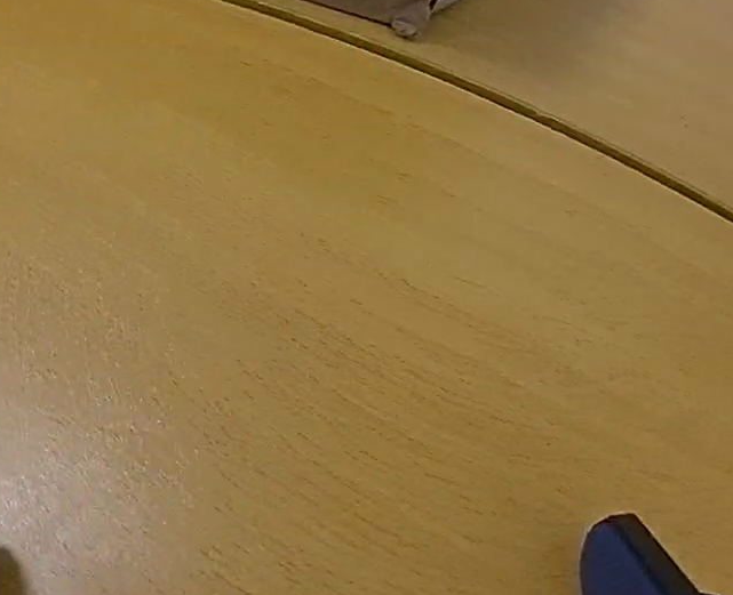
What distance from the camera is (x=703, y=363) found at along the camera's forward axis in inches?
5.68

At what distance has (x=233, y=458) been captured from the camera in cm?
12.2

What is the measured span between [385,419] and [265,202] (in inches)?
2.37

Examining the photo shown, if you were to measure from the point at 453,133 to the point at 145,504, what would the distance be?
121mm

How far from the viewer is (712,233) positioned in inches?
6.68

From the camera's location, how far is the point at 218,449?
123 millimetres

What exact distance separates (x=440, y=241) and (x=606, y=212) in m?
0.046

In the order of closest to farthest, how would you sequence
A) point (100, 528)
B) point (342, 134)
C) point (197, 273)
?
1. point (100, 528)
2. point (197, 273)
3. point (342, 134)

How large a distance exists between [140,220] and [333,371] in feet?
0.190

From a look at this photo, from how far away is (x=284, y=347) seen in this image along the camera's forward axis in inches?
5.39

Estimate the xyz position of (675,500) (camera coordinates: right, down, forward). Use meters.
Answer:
(0.061, 0.039, 0.124)

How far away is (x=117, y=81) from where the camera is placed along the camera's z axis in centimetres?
18.5

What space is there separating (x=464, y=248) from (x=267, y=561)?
0.081 m

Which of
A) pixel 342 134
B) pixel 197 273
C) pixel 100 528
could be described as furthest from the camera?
pixel 342 134

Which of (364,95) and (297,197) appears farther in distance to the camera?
(364,95)

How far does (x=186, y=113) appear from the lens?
178 mm

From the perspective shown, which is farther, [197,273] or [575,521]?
[197,273]

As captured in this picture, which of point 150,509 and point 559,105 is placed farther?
point 559,105

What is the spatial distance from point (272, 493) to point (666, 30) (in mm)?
220

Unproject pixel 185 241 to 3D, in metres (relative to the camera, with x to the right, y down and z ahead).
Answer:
(-0.040, -0.012, 0.151)

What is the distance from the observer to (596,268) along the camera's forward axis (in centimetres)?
15.7

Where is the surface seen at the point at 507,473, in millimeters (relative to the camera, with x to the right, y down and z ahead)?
(26, 32, 125)

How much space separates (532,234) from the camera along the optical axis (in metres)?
0.162
